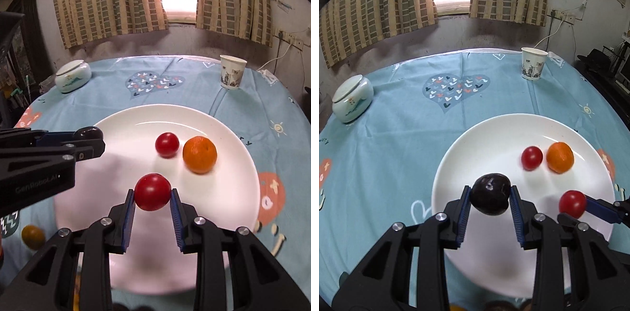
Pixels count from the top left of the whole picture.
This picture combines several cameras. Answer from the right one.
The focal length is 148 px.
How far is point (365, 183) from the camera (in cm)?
17.5
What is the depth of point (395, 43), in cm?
59.9
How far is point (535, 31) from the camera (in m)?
0.731
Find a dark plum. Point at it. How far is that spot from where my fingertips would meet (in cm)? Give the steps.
Where the fingertips would meet: at (489, 190), depth ≈ 13.1 cm
Dark plum: at (490, 193), depth ≈ 10.6 cm
Ahead = object depth − fingertip depth = 10.6 − 13.1 = -2.5 cm
Right of the fingertips ≈ 0.1 cm
Down from the fingertips ≈ -0.4 cm
Straight-line distance = √(ahead² + right² + down²) = √((-2.5)² + 0.1² + (-0.4)²) = 2.5 cm
